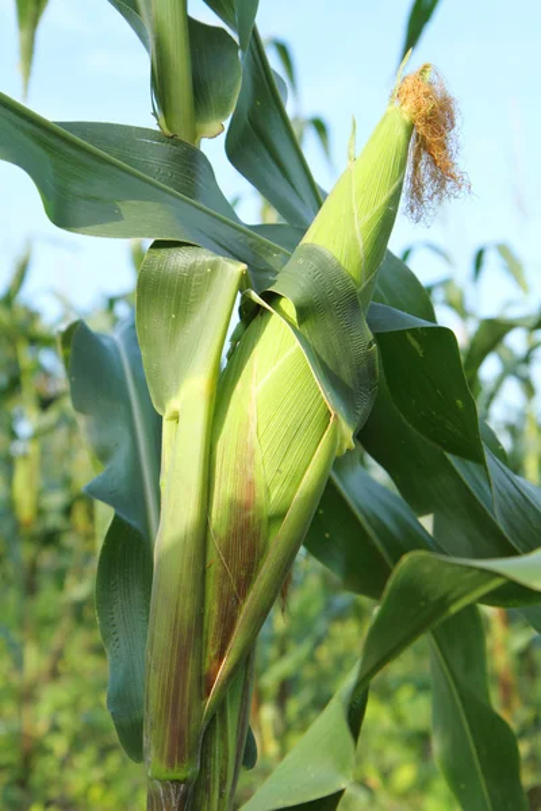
**Question:** What's the depth of the corn ear near (296, 392) in this frame?
A. 482 mm
B. 270 mm
C. 151 mm
**Answer:** A.

**Question:** At what distance from the camera does pixel (240, 641) appear?
A. 472 mm
B. 277 mm
C. 805 mm
**Answer:** A.

**Question:** Report the depth value at pixel (125, 0).
A. 1346 mm
B. 619 mm
C. 284 mm
D. 2929 mm
**Answer:** B.

**Question:** Pixel (382, 157) — depth?
A. 855 mm
B. 1447 mm
C. 505 mm
D. 2450 mm
**Answer:** C.

**Question:** From this vantage point, how far off is pixel (225, 6)?
A. 1024 mm
B. 609 mm
**Answer:** B.

**Question:** Distance between the corn ear near (296, 392) and pixel (382, 157) please
A. 27 mm
B. 111 mm
C. 69 mm
D. 43 mm
**Answer:** B.

